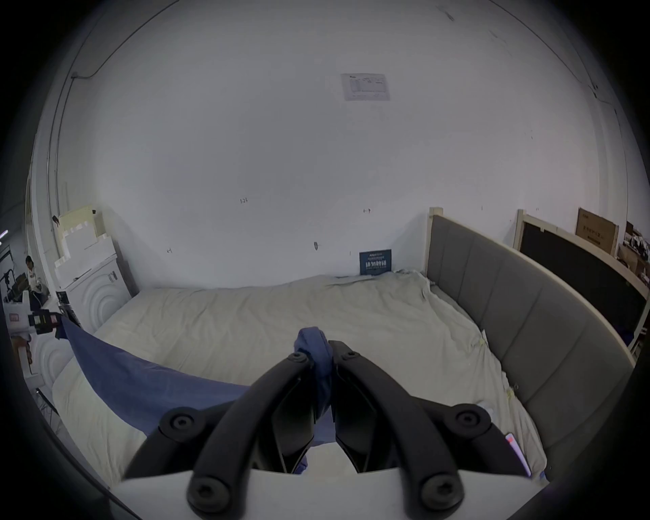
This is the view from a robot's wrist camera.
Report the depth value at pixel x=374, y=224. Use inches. 37.2 in
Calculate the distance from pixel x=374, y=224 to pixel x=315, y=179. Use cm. 37.1 cm
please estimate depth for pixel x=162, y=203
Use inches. 34.7 in
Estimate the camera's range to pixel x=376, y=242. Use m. 0.982 m
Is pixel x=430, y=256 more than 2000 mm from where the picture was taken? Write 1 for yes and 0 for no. 0
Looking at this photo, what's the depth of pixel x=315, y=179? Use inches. 33.9 in
